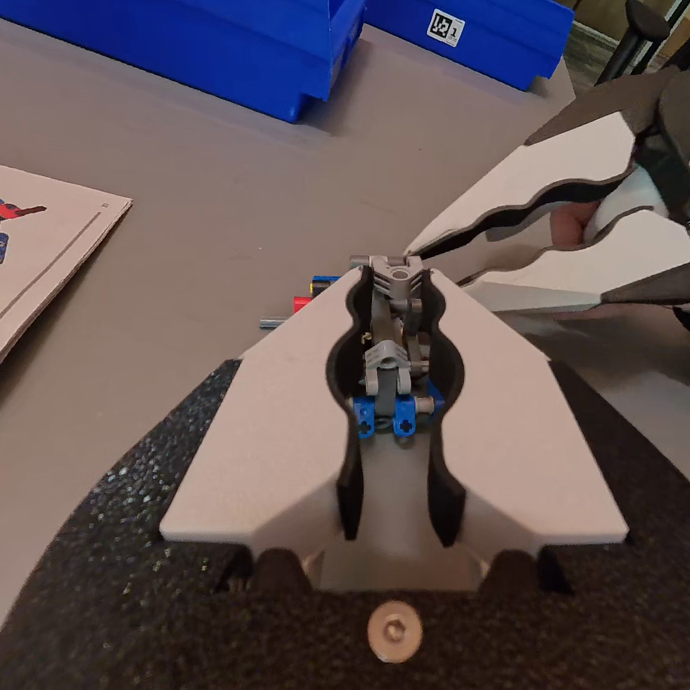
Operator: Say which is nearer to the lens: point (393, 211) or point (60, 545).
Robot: point (60, 545)
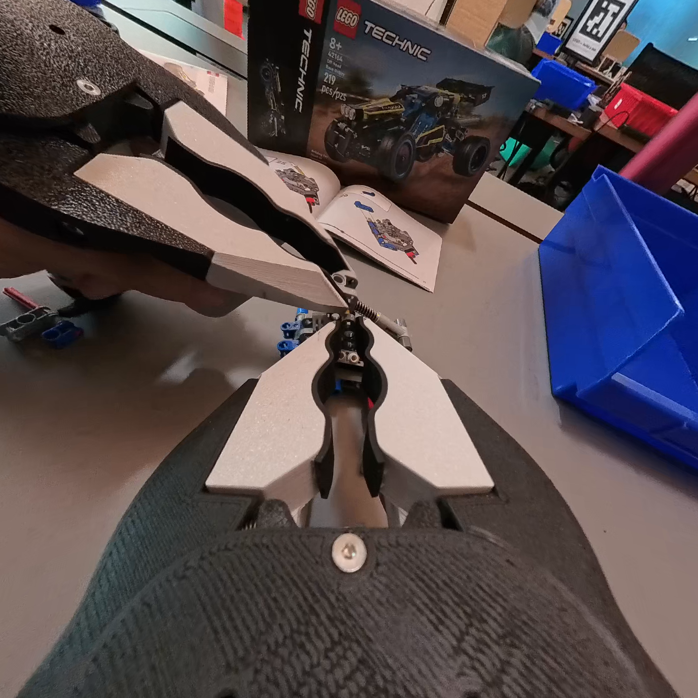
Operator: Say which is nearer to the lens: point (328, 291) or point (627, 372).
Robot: point (328, 291)
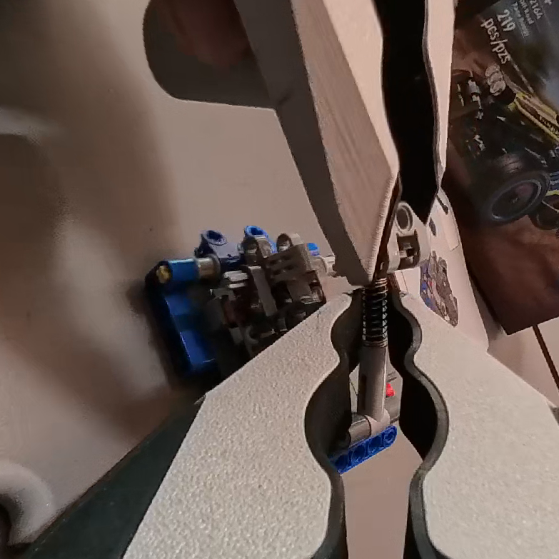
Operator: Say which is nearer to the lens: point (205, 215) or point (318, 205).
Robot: point (318, 205)
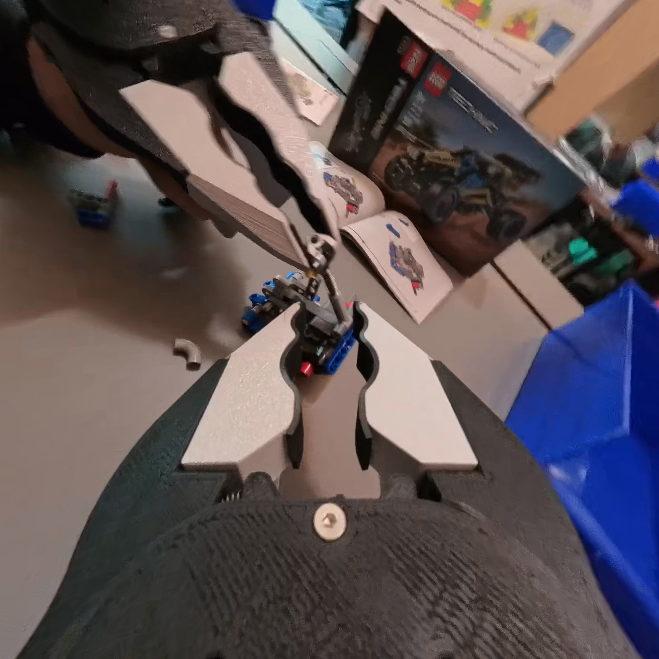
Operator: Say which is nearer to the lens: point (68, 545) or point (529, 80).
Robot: point (68, 545)
